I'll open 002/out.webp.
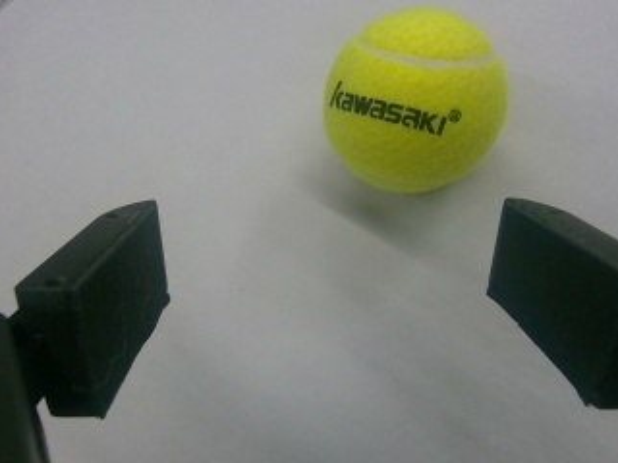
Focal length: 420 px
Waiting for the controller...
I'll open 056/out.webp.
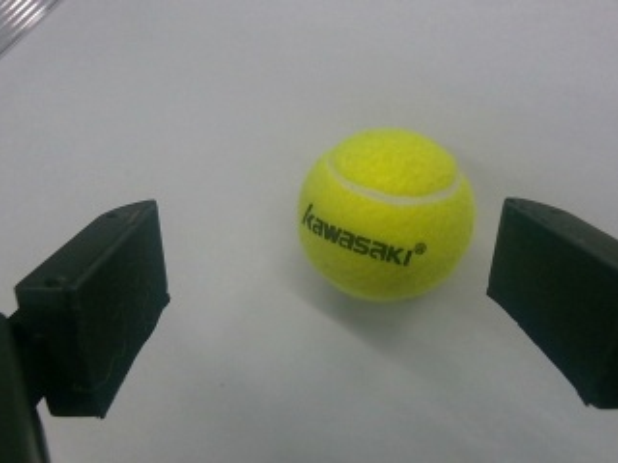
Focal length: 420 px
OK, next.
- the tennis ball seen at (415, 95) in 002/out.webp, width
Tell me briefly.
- Something like 6.0 cm.
